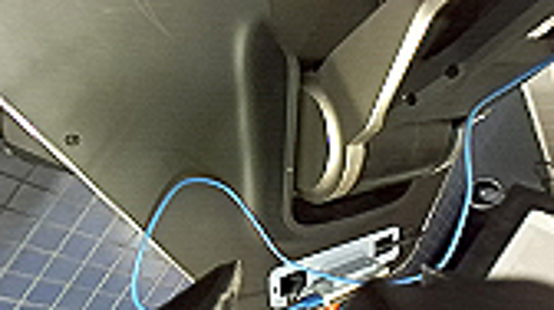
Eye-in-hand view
Of the two, the spot at pixel x=499, y=47 and the spot at pixel x=229, y=143, the one nearest the camera is the spot at pixel x=499, y=47.
The distance from the camera to the spot at pixel x=31, y=100 is 20.8 cm.
Taking depth into account, the spot at pixel x=502, y=133 and the spot at pixel x=499, y=47 are 127.4 cm apart.
Of the two, the spot at pixel x=496, y=212 and the spot at pixel x=341, y=54, the one nearest the camera is the spot at pixel x=341, y=54.
